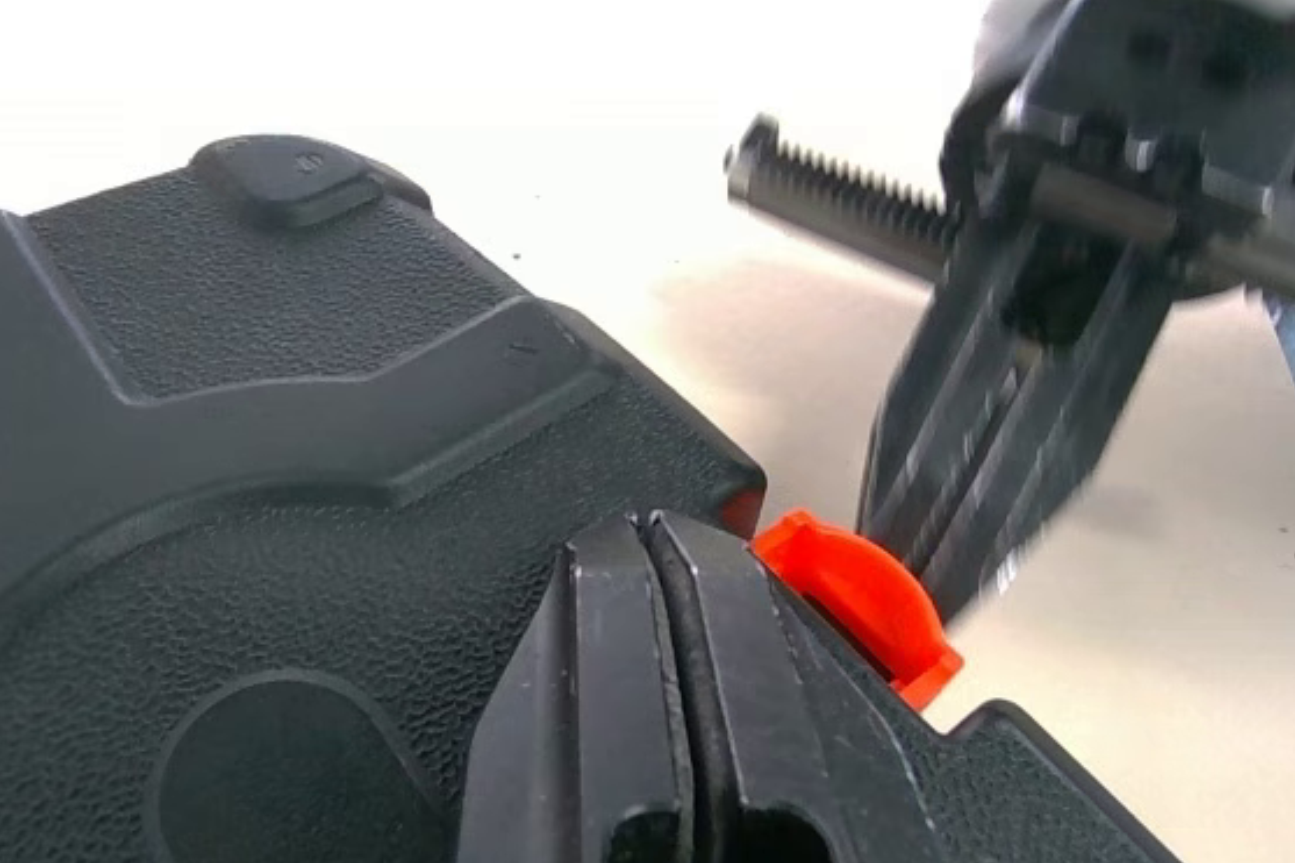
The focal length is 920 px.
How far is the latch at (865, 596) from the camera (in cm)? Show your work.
Real size ≈ 2.6 cm
Opposite edges: (782, 516), (950, 678)
Size in the image = √((950 − 782)² + (678 − 516)²) = 233 px
Distance from the camera = focal length × real size / size in the image = 920 × 2.6 / 233 = 10.3 cm
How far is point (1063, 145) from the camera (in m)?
0.122
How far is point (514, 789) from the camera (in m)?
0.061
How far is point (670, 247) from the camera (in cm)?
21.3
